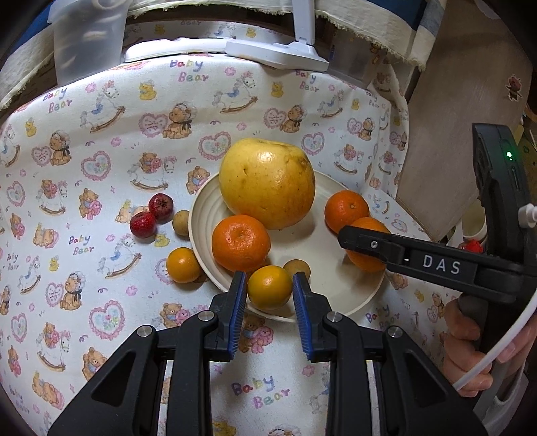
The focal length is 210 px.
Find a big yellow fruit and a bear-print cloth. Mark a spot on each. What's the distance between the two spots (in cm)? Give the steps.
Big yellow fruit: pixel (267, 179), depth ~ 15.5 cm
Bear-print cloth: pixel (99, 153), depth ~ 14.3 cm
Difference across the image ~ 16.7 cm
Depth difference = 15.5 - 14.3 = 1.2 cm
Straight-line distance = sqrt(difference across the image**2 + depth difference**2) = sqrt(16.7**2 + 1.2**2) = 16.7 cm
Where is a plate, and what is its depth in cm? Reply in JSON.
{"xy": [345, 285], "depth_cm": 17.6}
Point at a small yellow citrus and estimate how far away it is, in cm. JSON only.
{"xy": [269, 285], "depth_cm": 11.6}
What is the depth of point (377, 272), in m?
0.172
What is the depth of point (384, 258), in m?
0.113
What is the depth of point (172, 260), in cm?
14.2
